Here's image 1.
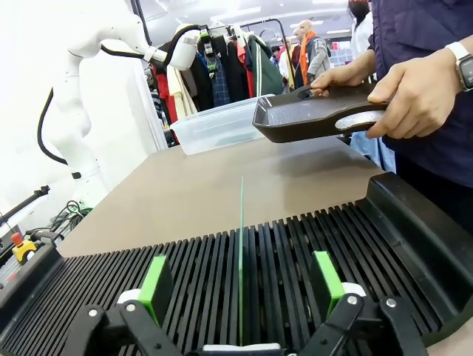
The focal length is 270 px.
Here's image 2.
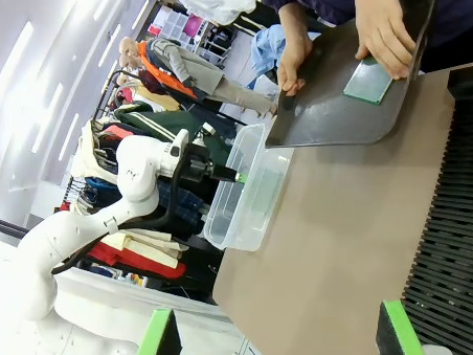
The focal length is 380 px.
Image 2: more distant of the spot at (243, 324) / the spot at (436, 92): spot at (243, 324)
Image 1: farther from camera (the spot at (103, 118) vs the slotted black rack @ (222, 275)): spot at (103, 118)
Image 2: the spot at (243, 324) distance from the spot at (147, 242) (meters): 1.340
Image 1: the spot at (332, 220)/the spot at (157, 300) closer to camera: spot at (157, 300)
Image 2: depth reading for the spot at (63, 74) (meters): 5.102
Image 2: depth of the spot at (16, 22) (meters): 2.864
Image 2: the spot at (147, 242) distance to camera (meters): 2.097
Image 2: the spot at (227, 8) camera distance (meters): 2.382
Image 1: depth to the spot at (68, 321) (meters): 0.195
